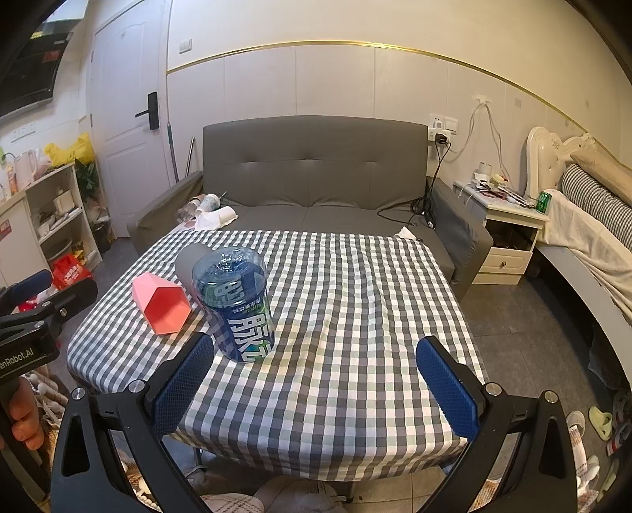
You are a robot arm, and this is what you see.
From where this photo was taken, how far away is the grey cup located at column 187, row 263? Its depth is about 29.5 centimetres.
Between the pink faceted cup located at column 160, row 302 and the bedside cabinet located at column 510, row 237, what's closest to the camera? The pink faceted cup, I think.
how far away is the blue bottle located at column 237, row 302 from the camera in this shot It's 19.8 centimetres away.
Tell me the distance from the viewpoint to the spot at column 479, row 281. Close to 111.3 centimetres.
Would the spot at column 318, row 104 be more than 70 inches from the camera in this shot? no
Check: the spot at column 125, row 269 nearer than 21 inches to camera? no
